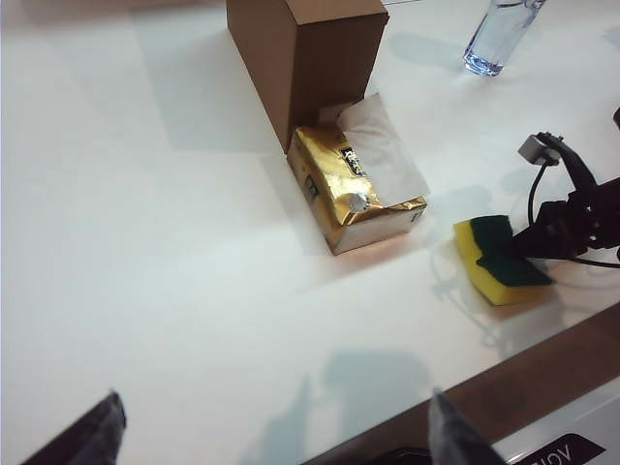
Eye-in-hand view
If the sponge slid sideways at a constant speed, which way, right or left, would get it out of the photo later?
1) right
2) left
Answer:
2
If the picture were rotated 90 degrees to the right, would the sponge sit below or above the tissue pack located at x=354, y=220?
1) above
2) below
Answer:
2
